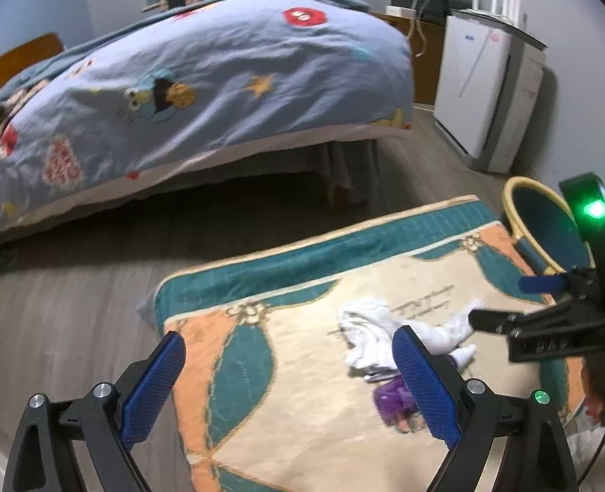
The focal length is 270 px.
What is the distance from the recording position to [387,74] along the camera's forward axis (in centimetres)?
37.1

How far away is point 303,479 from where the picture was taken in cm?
17.9

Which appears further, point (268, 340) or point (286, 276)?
point (286, 276)

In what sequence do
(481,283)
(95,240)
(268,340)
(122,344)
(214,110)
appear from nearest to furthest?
(268,340), (481,283), (214,110), (122,344), (95,240)

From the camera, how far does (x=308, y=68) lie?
38.3 cm

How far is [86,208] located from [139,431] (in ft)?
2.580

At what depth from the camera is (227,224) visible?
2.297 feet

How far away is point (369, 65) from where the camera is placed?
1.196 ft

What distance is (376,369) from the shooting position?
0.782 ft

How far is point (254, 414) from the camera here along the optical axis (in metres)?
0.222

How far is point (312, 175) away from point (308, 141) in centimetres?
36.3

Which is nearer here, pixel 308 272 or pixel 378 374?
pixel 378 374

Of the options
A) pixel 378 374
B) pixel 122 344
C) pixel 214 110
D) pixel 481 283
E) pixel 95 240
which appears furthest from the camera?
pixel 95 240

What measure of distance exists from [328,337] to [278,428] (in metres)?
0.110

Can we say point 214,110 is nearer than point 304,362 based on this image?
No

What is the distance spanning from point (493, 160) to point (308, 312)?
1.004m

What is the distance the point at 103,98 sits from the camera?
0.391 m

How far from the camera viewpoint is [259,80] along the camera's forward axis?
403 millimetres

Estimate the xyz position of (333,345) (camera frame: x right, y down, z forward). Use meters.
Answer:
(0.033, 0.104, 0.268)

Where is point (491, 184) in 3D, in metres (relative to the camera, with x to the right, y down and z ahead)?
(0.717, -0.240, 0.821)

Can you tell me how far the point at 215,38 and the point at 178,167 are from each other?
0.880 feet

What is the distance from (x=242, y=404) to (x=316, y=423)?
0.245ft

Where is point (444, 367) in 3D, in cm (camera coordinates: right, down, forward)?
(5.0, 4.2, 7.8)
